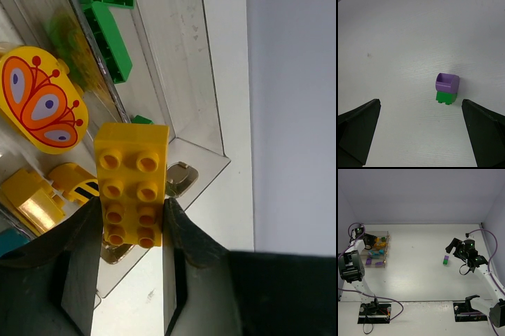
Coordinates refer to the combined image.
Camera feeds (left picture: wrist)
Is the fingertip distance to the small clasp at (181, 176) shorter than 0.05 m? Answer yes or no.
no
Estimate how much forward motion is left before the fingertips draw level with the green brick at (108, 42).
about 7.1 cm
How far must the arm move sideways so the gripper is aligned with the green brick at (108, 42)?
1.2 cm to the left
